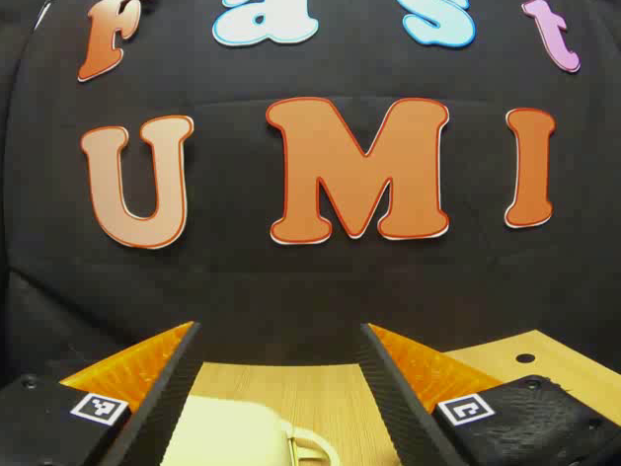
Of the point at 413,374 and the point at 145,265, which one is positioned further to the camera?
the point at 145,265

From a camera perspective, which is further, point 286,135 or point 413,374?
point 286,135

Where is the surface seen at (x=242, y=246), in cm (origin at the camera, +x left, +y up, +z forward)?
(15.0, -3.5, 68.7)

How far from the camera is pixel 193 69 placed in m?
0.578

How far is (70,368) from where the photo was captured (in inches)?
26.92

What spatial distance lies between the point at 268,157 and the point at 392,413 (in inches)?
24.05

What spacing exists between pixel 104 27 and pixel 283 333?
1040 mm

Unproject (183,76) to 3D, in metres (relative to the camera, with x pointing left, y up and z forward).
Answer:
(0.281, 0.393, 0.582)

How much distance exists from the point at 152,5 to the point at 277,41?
1.246ft

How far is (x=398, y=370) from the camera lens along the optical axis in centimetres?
10.3

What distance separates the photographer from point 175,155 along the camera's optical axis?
62.0 centimetres

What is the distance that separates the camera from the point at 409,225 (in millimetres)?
643

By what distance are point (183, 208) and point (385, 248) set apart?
453 mm

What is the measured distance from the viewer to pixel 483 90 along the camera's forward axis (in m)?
0.533

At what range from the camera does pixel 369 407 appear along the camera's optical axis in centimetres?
65.5

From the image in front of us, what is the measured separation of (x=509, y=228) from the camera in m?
0.595

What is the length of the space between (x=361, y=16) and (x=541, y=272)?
30.64 inches

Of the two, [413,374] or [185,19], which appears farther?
[185,19]

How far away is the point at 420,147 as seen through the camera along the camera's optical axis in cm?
59.8

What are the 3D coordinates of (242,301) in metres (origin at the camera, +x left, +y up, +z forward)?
(0.159, -0.189, 0.728)

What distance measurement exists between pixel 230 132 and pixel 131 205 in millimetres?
303
